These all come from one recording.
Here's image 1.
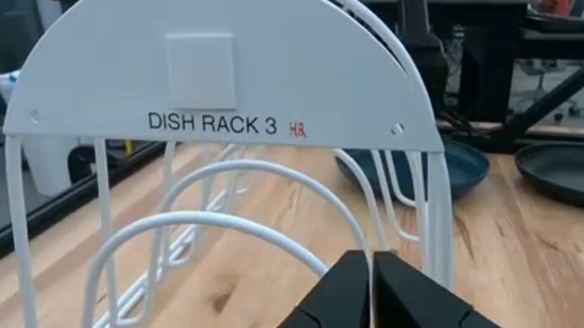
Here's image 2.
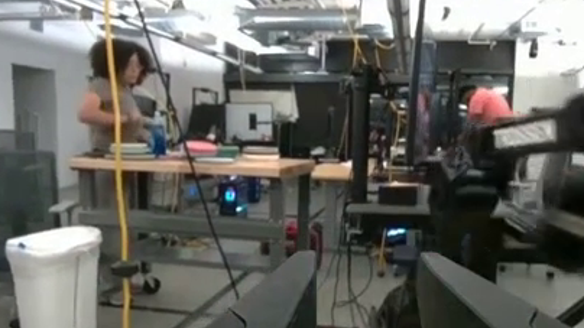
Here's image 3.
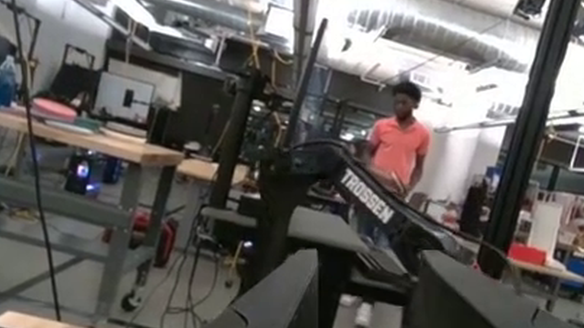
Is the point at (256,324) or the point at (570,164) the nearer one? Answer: the point at (256,324)
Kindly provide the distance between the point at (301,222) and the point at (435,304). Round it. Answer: 138cm
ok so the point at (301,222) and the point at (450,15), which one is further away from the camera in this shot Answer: the point at (450,15)
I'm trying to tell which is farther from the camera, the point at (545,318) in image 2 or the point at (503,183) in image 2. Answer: the point at (503,183) in image 2
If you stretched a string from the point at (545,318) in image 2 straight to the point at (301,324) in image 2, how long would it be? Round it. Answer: 4cm
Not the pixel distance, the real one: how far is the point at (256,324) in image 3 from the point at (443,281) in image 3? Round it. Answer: 4cm
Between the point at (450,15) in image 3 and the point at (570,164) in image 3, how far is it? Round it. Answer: 247cm
